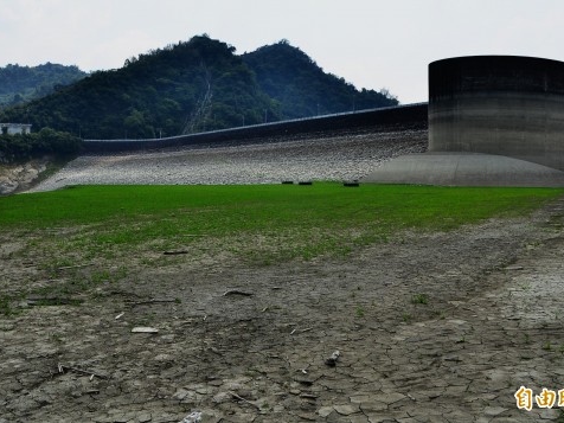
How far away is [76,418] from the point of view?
303cm

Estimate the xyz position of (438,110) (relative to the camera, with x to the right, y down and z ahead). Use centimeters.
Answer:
(1718, -1105, 5128)

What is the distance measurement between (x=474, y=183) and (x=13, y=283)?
44.1m

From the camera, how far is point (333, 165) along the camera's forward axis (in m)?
57.3

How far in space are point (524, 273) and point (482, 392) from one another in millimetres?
4631

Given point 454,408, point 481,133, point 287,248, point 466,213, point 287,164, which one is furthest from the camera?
point 287,164

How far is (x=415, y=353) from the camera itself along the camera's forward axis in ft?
13.4

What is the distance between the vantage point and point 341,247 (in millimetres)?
10085

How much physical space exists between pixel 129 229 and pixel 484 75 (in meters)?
45.6

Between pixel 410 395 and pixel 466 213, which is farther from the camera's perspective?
pixel 466 213

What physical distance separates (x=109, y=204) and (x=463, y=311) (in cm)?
2092

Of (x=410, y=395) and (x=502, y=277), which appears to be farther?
(x=502, y=277)

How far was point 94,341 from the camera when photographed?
444 centimetres

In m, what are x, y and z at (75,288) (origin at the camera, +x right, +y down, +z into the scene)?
(-3.00, 1.12, 6.58)

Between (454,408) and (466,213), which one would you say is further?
(466,213)

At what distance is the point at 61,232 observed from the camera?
13.1m

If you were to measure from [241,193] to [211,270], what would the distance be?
23765 mm

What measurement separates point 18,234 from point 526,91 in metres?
50.4

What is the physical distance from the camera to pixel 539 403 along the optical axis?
123 inches

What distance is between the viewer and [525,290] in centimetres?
609

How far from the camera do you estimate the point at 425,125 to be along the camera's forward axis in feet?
189

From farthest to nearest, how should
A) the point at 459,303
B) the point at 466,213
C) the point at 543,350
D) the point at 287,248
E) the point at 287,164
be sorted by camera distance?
the point at 287,164 → the point at 466,213 → the point at 287,248 → the point at 459,303 → the point at 543,350

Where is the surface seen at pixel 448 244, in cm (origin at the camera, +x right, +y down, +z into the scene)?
(368, 74, 1038)
